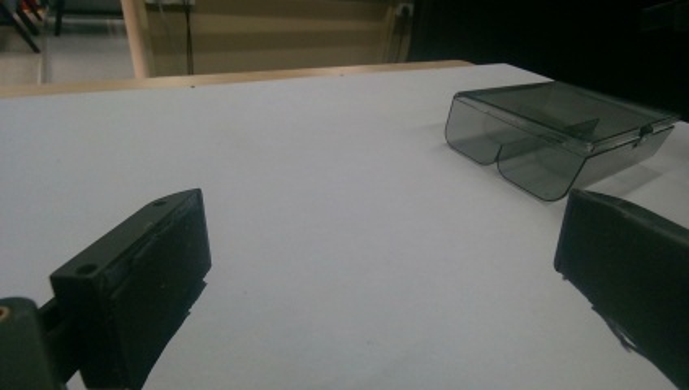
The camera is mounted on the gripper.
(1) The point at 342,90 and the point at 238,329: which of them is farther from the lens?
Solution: The point at 342,90.
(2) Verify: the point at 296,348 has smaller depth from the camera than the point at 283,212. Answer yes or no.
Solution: Yes.
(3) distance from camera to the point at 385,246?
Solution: 20.9 cm.
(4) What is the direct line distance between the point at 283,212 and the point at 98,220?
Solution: 10.3 cm.
